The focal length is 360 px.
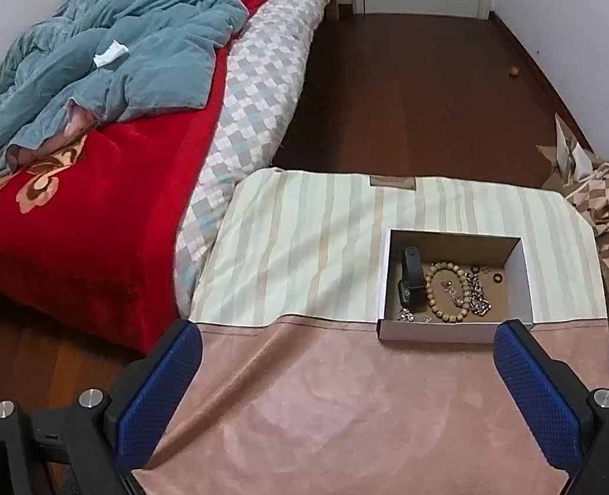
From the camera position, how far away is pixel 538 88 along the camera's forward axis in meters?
1.374

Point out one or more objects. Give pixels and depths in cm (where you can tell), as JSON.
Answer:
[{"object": "cloth-covered counter", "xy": [355, 435], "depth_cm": 36.8}, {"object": "box", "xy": [454, 328], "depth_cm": 36.2}, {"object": "bead bracelet", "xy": [451, 292]}]

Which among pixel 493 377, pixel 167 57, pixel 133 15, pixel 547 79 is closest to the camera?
pixel 493 377

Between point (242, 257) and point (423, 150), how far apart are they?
3.152 ft

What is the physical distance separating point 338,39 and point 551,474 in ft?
6.900

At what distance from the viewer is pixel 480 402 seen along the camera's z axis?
36.1cm

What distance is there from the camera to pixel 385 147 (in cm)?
125.9

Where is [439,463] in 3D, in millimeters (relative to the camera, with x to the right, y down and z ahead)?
(143, 249, 332)

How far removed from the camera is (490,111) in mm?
1307

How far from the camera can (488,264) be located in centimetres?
45.0

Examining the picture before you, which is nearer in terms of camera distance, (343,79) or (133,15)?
(133,15)

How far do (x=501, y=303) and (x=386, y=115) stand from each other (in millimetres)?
1122

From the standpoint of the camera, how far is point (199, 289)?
49.9cm

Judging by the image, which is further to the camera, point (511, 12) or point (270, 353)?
point (511, 12)

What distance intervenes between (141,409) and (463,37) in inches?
90.08

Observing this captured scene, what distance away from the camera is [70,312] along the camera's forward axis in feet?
2.151

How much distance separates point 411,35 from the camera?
175.2 centimetres

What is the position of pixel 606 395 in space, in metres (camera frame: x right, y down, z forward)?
(0.072, 0.039, 0.059)
